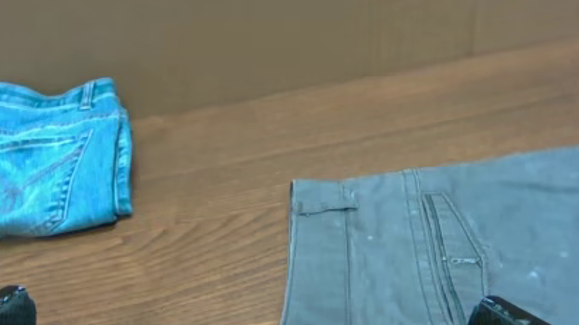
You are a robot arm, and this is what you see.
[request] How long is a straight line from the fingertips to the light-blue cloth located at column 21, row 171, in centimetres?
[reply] Around 42.5 cm
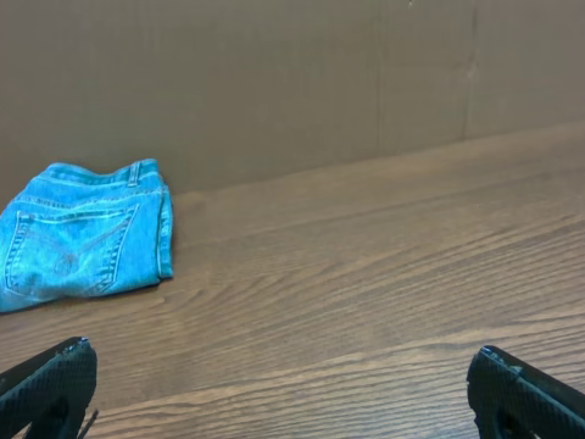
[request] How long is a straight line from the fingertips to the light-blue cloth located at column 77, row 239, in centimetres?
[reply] Around 42.7 cm
